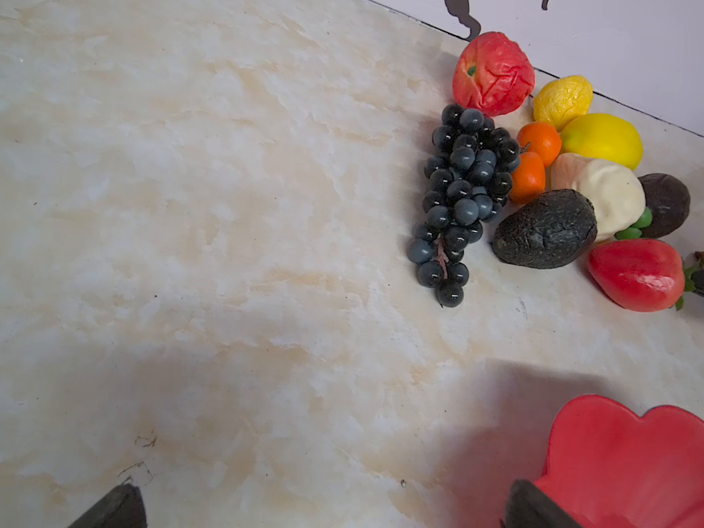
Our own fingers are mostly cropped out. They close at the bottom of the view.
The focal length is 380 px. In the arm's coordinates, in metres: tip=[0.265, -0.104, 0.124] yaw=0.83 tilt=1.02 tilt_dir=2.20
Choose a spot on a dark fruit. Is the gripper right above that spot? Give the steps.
Dark fruit: pixel (429, 273)
Where the gripper would land: (250, 515)
Error right in the picture ~ 0.115 m
Error up in the picture ~ 0.143 m
Picture right, in the arm's axes = (cos(yaw), sin(yaw)) = (cos(0.83), sin(0.83)) = (0.675, 0.738)
Picture up, in the arm's axes = (-sin(yaw), cos(yaw)) = (-0.738, 0.675)
Move = error right * picture right + error up * picture up = 0.115 * (0.675, 0.738) + 0.143 * (-0.738, 0.675) = (-0.028, 0.181) m
Goal = tip + move = (0.265, -0.104) + (-0.028, 0.181) = (0.237, 0.077) m
Distance to move = sqrt((-0.028)**2 + 0.181**2) = 0.183 m
Lined up (within 0.02 m)? 0.183 >= 0.02, so no
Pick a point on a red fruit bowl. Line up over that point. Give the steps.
Red fruit bowl: pixel (649, 479)
Where the gripper would land: (250, 515)
Error right in the picture ~ 0.255 m
Error up in the picture ~ 0.019 m
Picture right, in the arm's axes = (cos(yaw), sin(yaw)) = (cos(0.83), sin(0.83)) = (0.675, 0.738)
Picture up, in the arm's axes = (-sin(yaw), cos(yaw)) = (-0.738, 0.675)
Move = error right * picture right + error up * picture up = 0.255 * (0.675, 0.738) + 0.019 * (-0.738, 0.675) = (0.158, 0.201) m
Goal = tip + move = (0.265, -0.104) + (0.158, 0.201) = (0.423, 0.097) m
Distance to move = sqrt(0.158**2 + 0.201**2) = 0.256 m
Lined up to begin with (within 0.02 m)? 0.256 >= 0.02, so no
